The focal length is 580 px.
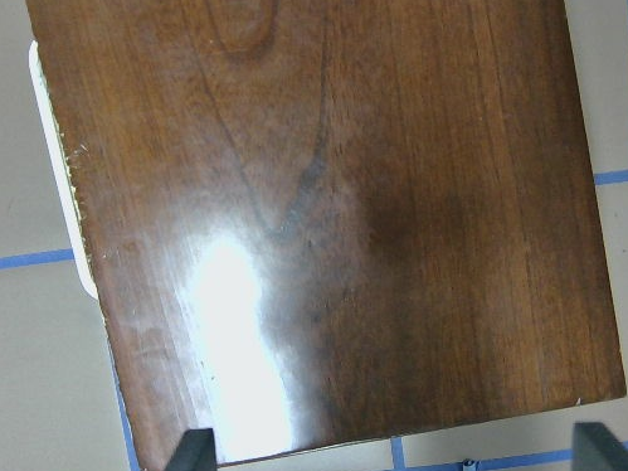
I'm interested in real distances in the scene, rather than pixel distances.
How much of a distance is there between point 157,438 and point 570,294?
22.5 centimetres

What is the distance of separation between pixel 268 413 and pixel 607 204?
0.347 metres

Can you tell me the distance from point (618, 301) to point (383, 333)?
0.300 metres

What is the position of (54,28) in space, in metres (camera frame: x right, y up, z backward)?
(-0.128, 0.103, -0.295)

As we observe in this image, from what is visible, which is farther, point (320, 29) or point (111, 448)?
point (111, 448)

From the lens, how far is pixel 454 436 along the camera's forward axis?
518 mm

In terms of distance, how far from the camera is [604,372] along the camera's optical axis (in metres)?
0.287

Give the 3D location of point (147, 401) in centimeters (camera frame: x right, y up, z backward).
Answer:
(-8.6, -8.6, -31.0)

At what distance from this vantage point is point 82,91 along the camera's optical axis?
0.297 metres

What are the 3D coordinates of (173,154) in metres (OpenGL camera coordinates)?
(-0.071, 0.041, -0.297)

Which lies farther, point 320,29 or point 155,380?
point 155,380

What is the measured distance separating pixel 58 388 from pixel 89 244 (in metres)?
0.304

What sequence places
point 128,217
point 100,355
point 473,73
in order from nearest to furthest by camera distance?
point 473,73 → point 128,217 → point 100,355

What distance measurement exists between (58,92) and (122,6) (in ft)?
0.175

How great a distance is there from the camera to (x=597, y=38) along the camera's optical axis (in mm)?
469

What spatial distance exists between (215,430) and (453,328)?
135 mm

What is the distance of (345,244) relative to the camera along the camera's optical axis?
29.4 centimetres

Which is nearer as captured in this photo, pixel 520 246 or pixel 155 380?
pixel 520 246

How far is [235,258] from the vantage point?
0.984 feet

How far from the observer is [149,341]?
307 mm

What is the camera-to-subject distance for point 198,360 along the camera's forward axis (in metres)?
0.307

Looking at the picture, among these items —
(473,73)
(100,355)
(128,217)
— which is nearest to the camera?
(473,73)

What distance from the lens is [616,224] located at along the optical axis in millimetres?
486
